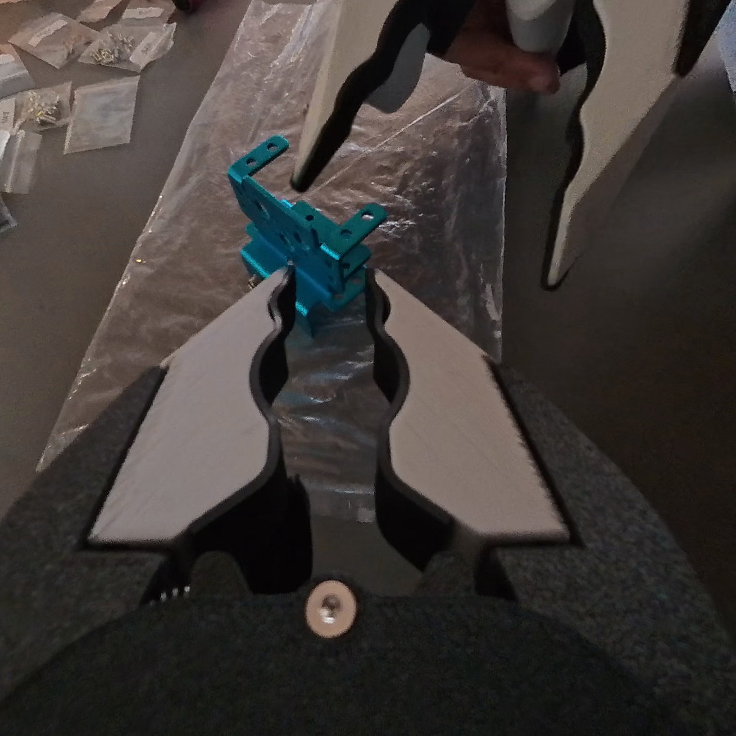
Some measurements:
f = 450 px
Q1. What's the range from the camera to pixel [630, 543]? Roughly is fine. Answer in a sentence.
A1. The distance between the camera and pixel [630, 543] comes out to 7 cm.

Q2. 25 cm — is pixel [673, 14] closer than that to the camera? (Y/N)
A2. Y.

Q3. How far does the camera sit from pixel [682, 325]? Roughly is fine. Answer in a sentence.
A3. The distance from the camera to pixel [682, 325] is 19 cm.

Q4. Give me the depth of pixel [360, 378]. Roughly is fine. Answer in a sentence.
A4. From where the picture was taken, pixel [360, 378] is about 19 cm away.

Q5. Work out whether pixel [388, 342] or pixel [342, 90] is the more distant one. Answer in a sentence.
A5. Of the pair pixel [388, 342] and pixel [342, 90], the one farther out is pixel [342, 90].

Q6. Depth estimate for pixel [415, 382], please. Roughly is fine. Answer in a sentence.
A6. The distance from the camera to pixel [415, 382] is 9 cm.

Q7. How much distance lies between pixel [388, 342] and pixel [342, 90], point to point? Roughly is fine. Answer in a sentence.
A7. The Euclidean distance from pixel [388, 342] to pixel [342, 90] measures 10 cm.

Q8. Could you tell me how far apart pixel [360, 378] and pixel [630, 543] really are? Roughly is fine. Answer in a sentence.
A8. Pixel [630, 543] lies at a distance from pixel [360, 378] of about 13 cm.

